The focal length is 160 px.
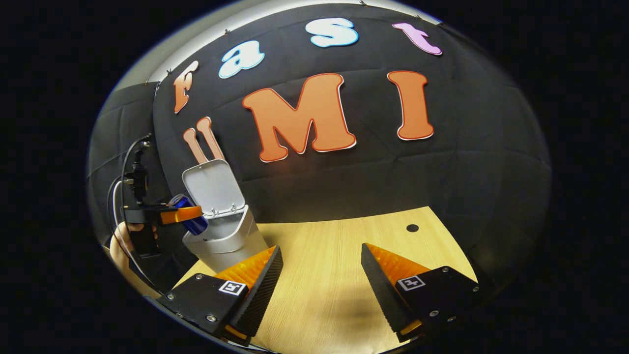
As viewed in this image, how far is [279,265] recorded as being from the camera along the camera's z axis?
0.426 ft

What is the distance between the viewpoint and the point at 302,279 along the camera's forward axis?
0.41 meters

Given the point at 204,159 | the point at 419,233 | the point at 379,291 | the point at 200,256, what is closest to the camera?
the point at 379,291

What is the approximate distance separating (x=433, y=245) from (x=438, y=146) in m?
0.40

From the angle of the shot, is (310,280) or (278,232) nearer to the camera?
(310,280)

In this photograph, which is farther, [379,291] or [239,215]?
[239,215]

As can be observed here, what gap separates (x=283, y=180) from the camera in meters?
0.61

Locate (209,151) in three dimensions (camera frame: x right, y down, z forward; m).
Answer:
(-0.502, -0.160, 0.617)

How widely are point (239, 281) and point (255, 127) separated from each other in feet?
1.87

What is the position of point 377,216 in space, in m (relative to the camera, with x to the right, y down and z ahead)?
(0.272, 0.171, 0.631)

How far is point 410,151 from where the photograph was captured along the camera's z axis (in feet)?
1.55

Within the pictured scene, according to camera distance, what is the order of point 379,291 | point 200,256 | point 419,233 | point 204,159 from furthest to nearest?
point 204,159 → point 419,233 → point 200,256 → point 379,291

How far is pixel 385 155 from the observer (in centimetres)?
49.9

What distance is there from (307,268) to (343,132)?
0.52 meters

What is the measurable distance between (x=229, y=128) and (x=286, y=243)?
1.929 ft

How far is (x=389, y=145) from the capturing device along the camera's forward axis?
1.573 feet

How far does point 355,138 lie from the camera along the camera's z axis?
1.608ft

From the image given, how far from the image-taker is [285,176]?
604mm

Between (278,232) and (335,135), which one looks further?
(278,232)

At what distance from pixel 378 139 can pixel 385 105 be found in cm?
13.5

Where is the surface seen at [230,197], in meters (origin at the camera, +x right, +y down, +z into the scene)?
(-0.275, 0.060, 0.463)

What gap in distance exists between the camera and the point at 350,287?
0.34 m

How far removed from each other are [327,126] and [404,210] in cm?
49.8
